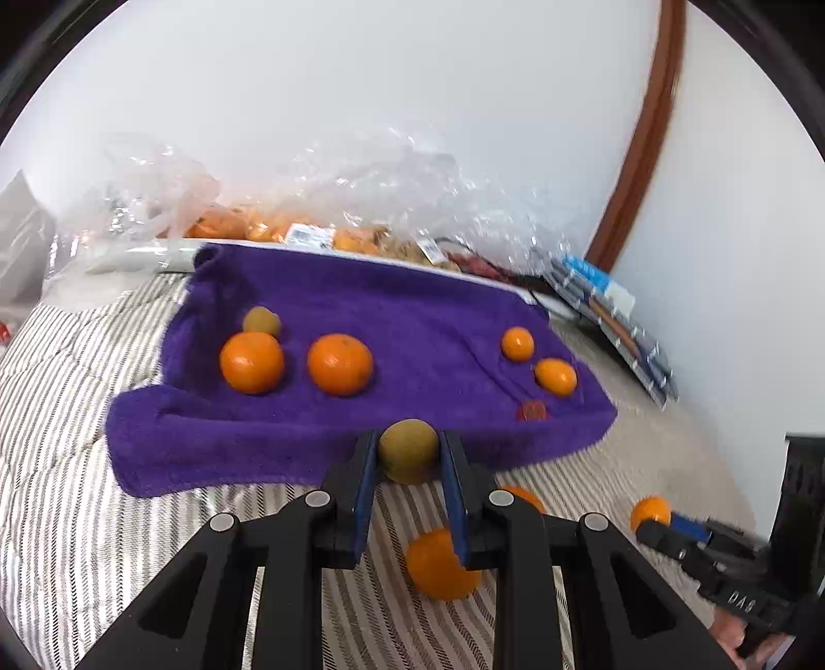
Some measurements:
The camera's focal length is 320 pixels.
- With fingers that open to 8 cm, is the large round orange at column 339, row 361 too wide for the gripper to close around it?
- Nope.
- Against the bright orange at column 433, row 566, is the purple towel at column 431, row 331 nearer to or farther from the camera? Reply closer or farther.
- Farther.
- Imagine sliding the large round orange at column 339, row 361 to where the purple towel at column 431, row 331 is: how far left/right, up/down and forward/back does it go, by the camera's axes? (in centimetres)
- Right 6.3 cm; up 2.6 cm; forward 10.9 cm.
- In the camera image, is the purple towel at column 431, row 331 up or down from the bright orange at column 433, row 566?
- Up.
